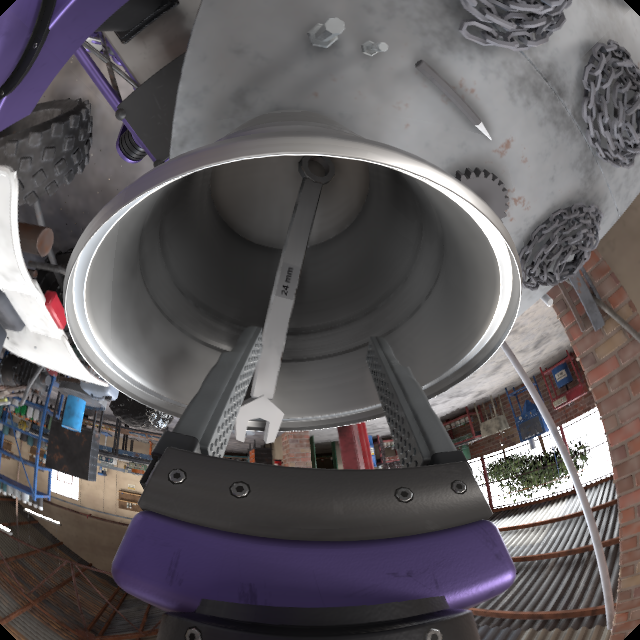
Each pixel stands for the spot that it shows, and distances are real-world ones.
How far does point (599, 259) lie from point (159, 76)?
6.447ft

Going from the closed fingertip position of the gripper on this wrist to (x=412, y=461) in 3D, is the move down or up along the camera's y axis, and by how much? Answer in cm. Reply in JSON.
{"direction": "down", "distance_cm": 3.4}

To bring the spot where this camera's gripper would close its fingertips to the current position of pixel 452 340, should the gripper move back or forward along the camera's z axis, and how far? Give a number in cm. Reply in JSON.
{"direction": "forward", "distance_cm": 3.4}

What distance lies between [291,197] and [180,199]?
0.155 m

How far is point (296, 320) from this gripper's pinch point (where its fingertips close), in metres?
0.167

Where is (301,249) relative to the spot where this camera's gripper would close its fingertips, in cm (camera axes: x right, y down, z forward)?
(-1.6, -8.6, 9.3)

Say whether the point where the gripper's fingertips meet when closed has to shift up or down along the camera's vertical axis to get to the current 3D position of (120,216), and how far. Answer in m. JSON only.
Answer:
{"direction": "up", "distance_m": 0.049}

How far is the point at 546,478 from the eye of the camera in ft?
23.674

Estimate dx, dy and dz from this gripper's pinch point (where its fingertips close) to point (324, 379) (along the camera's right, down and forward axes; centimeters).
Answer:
(0.8, 5.2, 12.7)

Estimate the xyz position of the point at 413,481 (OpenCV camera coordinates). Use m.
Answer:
(0.023, 0.039, 0.053)

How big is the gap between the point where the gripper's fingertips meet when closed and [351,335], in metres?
0.143

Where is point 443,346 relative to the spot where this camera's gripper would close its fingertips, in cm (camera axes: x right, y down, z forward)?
(11.0, 0.8, 4.5)

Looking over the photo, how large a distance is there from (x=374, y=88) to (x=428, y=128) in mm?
85

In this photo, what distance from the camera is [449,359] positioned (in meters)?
0.206

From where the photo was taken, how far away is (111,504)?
16.002 feet

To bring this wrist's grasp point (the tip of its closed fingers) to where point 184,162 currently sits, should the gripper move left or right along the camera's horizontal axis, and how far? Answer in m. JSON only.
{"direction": "left", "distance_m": 0.029}

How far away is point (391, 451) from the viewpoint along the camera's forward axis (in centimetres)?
713.3

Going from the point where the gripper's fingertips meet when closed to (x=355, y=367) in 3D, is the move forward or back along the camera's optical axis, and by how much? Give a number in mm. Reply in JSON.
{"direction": "forward", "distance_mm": 121}

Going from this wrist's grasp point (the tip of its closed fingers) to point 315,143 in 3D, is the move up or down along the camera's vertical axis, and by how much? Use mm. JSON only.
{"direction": "up", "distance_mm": 54}

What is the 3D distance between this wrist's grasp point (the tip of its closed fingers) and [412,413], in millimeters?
85
